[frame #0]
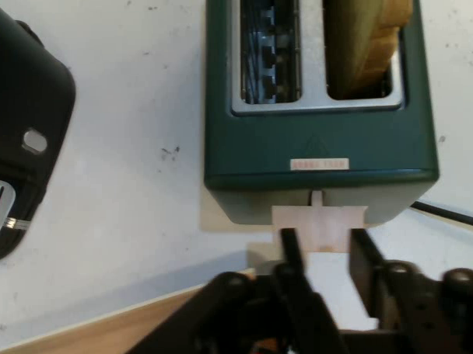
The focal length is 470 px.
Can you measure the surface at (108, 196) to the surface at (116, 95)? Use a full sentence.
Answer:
The distance from the surface at (108, 196) to the surface at (116, 95) is 99 mm.
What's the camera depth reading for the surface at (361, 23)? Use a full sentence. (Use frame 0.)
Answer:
In camera coordinates, the surface at (361, 23) has a depth of 257 mm.
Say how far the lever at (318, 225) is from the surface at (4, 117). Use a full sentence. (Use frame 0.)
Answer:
In the real scene, the lever at (318, 225) and the surface at (4, 117) are separated by 261 mm, point to point.
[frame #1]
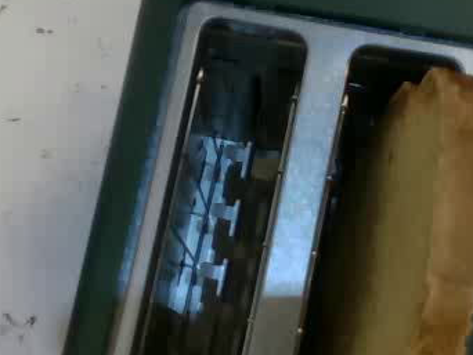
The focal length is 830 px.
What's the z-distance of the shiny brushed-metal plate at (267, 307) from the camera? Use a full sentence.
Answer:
The estimated depth of the shiny brushed-metal plate at (267, 307) from the camera is 249 mm.
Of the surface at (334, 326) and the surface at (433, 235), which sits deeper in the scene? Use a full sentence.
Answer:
Out of the surface at (334, 326) and the surface at (433, 235), the one further from the camera is the surface at (334, 326).
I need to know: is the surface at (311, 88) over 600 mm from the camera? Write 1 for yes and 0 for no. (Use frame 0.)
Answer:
0
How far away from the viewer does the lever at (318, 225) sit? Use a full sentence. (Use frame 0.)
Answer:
Looking through the camera, the lever at (318, 225) is about 257 mm away.
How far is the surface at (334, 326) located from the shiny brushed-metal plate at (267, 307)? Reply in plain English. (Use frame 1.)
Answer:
Straight-line distance, the surface at (334, 326) to the shiny brushed-metal plate at (267, 307): 36 mm.
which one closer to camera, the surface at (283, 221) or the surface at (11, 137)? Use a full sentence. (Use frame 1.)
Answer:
Between the surface at (283, 221) and the surface at (11, 137), the one closer to the camera is the surface at (283, 221).
